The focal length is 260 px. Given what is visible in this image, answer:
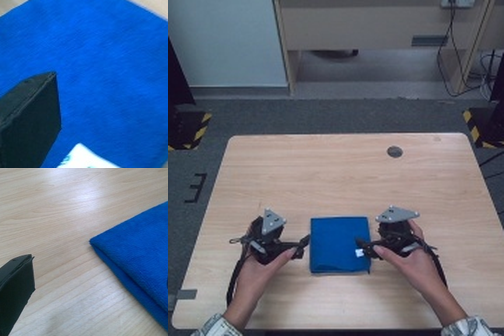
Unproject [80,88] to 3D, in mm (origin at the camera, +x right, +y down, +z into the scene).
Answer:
(-1, 3, 157)

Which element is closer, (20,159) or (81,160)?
(20,159)

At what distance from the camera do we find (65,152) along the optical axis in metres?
0.14

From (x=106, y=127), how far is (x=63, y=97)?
0.108ft

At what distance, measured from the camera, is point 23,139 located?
0.08 meters

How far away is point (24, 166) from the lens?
0.08 meters

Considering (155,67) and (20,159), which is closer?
(20,159)

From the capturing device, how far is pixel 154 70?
0.467ft

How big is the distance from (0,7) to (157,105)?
17.2 centimetres

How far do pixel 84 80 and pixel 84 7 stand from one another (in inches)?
2.31

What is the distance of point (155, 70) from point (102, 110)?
0.04 m

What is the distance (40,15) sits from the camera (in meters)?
0.19

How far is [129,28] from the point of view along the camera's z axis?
0.16 meters

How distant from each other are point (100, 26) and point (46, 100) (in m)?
0.10

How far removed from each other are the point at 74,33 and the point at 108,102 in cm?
5.8

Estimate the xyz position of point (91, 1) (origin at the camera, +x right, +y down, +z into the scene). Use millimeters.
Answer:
(5, -60, 186)

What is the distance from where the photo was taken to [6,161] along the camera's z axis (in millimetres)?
70

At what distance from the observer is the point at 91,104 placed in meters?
0.15

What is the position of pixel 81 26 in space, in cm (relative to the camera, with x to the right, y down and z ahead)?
(-0.1, -3.9, 17.7)

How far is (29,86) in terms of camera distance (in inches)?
3.48
